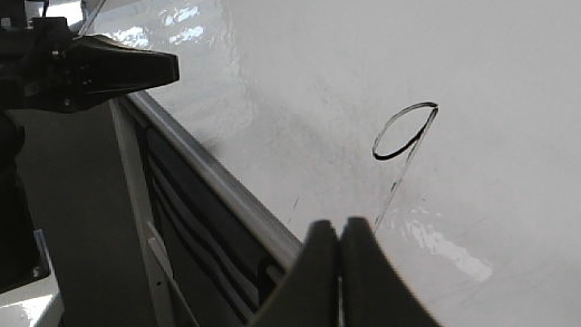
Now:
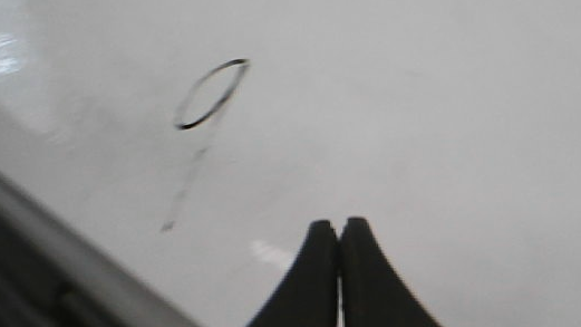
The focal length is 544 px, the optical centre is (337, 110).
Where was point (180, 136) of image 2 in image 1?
[377, 165]
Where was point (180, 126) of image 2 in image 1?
[376, 156]
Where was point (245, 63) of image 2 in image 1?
[434, 107]
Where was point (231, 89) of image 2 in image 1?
[421, 130]
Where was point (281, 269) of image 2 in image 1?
[466, 310]
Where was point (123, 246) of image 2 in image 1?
hidden
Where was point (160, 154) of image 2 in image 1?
[357, 179]
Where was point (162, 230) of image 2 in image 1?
hidden
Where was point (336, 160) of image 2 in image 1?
[524, 218]
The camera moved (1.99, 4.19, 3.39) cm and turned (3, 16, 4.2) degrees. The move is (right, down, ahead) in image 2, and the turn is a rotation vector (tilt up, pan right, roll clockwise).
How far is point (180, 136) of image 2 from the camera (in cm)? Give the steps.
Match in image 1: (377, 165)
Lens distortion: small
Without the rotation = (377, 165) rotated by (-3, -16, -4.2) degrees = (228, 198)
Parallax in y = 198 - 136 = 62 px
Pixels from centre = 198 - 110 = 88 px
Depth = (focal length · move down - pixels from centre · move ahead) / parallax = (544 · 4.19 - 88 · 3.39) / 62 = (2279.36 - 298.32) / 62 = 1981.04 / 62 = 32.0 cm
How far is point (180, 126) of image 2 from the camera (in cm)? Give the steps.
Match in image 1: (376, 156)
Lens distortion: small
Without the rotation = (376, 156) rotated by (-3, -16, -4.2) degrees = (227, 189)
Parallax in y = 189 - 126 = 63 px
Pixels from centre = 189 - 110 = 79 px
Depth = (focal length · move down - pixels from centre · move ahead) / parallax = (544 · 4.19 - 79 · 3.39) / 63 = (2279.36 - 267.81) / 63 = 2011.55 / 63 = 31.9 cm
